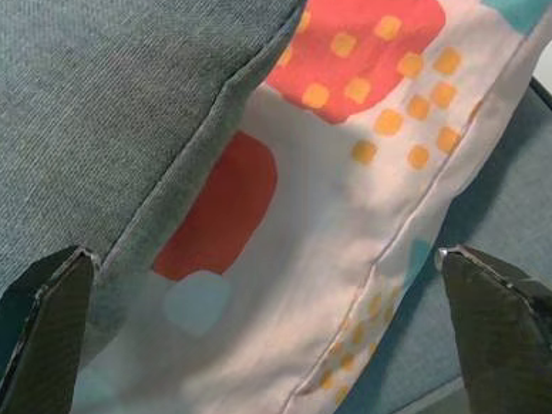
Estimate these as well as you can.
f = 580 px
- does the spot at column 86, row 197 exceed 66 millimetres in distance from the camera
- Yes.
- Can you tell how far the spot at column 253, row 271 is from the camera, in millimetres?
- 220 millimetres.
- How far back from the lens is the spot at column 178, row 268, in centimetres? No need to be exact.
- 21 centimetres.
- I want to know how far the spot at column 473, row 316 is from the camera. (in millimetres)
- 105 millimetres.
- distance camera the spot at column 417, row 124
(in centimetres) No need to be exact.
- 22 centimetres.
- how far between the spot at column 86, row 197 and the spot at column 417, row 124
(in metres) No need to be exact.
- 0.14 metres.
